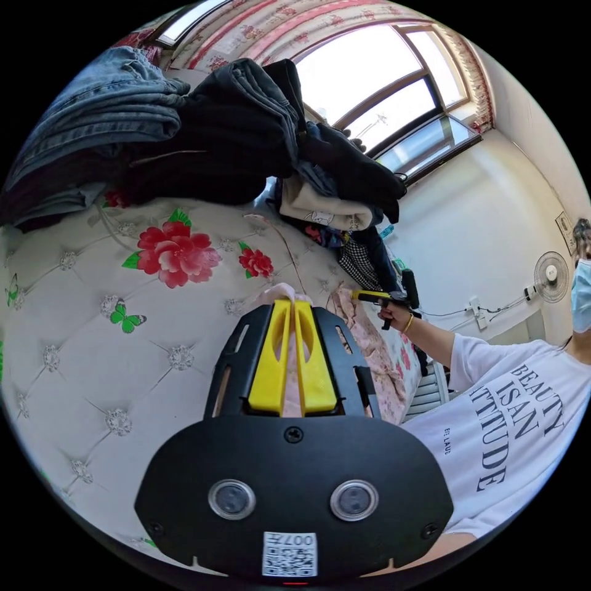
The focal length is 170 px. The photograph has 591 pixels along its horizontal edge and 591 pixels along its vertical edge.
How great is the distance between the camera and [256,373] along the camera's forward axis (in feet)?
0.234

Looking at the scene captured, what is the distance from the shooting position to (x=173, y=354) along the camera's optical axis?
19.4 cm

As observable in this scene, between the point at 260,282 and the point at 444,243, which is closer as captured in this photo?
the point at 260,282

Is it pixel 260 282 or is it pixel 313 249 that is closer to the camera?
pixel 260 282

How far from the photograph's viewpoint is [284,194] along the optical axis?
18.32 inches

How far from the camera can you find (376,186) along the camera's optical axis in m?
0.384

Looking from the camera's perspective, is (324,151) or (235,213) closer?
(324,151)

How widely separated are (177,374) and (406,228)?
240.4 cm

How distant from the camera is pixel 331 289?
560 mm

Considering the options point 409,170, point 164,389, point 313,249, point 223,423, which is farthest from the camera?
point 409,170

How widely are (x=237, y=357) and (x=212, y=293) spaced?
9.28 inches

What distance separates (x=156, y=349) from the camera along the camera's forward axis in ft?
0.589

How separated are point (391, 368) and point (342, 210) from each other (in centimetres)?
59.9

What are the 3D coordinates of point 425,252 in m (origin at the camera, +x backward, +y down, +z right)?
(-1.643, -0.572, 1.476)

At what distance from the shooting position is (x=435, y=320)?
5.180ft

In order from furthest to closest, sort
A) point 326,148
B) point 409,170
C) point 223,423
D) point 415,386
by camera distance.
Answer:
point 409,170, point 415,386, point 326,148, point 223,423

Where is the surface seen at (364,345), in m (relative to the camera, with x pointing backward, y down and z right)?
(-0.524, 0.140, 0.214)

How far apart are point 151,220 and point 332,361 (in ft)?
1.249

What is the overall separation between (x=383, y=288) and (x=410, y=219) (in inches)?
66.68

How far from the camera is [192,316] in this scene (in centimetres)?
23.6

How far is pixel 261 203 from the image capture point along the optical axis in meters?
0.511

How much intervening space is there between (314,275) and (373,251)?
0.280m

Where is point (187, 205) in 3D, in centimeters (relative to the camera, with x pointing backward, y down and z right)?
(-30.8, -21.7, -25.0)
